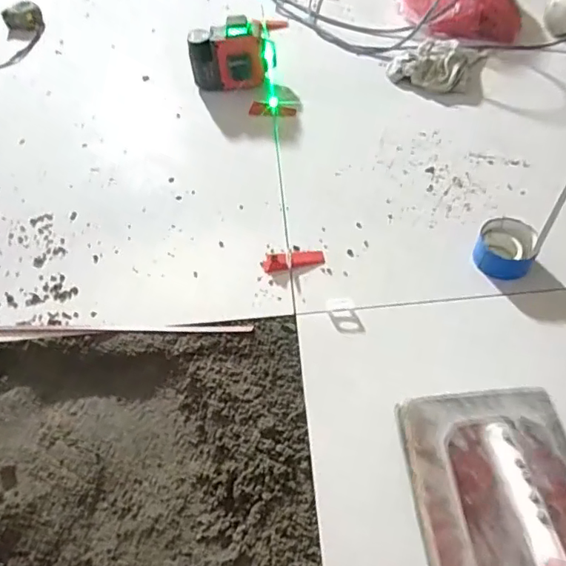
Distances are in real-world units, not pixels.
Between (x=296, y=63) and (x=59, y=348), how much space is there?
2.338 ft

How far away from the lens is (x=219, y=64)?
3.168 ft

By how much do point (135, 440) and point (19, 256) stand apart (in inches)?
13.91

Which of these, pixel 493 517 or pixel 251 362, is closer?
pixel 493 517

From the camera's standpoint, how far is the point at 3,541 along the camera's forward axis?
54.3cm

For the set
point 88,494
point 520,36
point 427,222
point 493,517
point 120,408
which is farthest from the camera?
point 520,36

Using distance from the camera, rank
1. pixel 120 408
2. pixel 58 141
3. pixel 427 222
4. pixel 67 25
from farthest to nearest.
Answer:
pixel 67 25 > pixel 58 141 > pixel 427 222 > pixel 120 408

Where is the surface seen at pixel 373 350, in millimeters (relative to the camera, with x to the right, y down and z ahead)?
(112, 84, 651)

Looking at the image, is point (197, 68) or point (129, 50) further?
point (129, 50)

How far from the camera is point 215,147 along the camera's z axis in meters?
0.914

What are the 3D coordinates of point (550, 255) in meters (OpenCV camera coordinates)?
(0.375, -0.039, 0.732)

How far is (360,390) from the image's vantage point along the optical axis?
623mm

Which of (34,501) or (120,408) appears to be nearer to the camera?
(34,501)

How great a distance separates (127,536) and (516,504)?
39.1 cm

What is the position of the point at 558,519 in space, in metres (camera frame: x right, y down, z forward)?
(0.246, 0.211, 0.468)

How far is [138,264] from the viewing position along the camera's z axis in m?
0.757

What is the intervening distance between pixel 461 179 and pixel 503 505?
504mm

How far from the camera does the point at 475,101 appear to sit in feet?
3.063

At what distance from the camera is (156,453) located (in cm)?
61.1

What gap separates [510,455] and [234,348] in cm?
33.5

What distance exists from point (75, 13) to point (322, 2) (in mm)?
582

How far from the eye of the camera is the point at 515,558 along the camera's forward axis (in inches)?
17.96

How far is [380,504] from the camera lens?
1.777 feet
